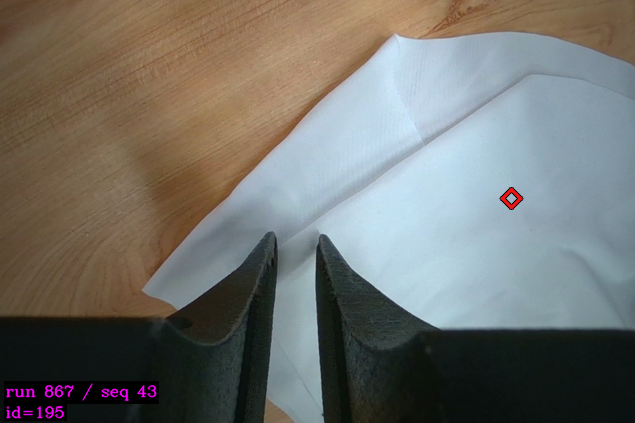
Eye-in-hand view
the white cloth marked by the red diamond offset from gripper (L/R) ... right 8.9 cm
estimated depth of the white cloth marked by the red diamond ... 17.4 cm
